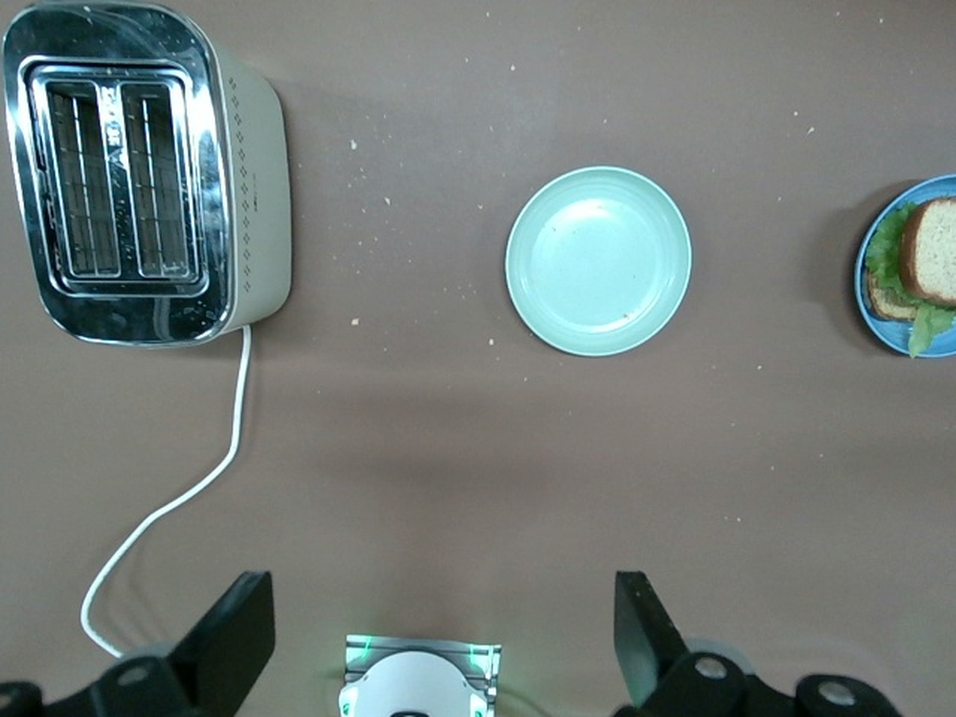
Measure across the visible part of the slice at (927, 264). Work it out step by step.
Real size ~ 9.6 cm
Edges: (927, 202), (927, 299)
Apparent size = 299 - 202 = 97 px
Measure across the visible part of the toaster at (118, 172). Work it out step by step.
Real size ~ 21.5 cm
Edges: (17, 181), (286, 158)
Apparent size = sqrt((286 - 17)**2 + (181 - 158)**2) = 270 px
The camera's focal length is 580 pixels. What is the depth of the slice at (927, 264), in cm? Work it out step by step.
Depth = focal length * real size / apparent size = 580 * 9.6 / 97 = 57.4 cm
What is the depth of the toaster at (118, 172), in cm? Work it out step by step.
Depth = focal length * real size / apparent size = 580 * 21.5 / 270 = 46.2 cm
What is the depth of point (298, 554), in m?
0.693
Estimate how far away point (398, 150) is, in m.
0.597
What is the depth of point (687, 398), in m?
0.669
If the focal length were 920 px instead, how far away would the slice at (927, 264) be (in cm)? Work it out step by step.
Depth = focal length * real size / apparent size = 920 * 9.6 / 97 = 91.1 cm
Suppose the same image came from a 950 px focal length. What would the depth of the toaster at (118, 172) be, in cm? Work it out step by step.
Depth = focal length * real size / apparent size = 950 * 21.5 / 270 = 75.6 cm
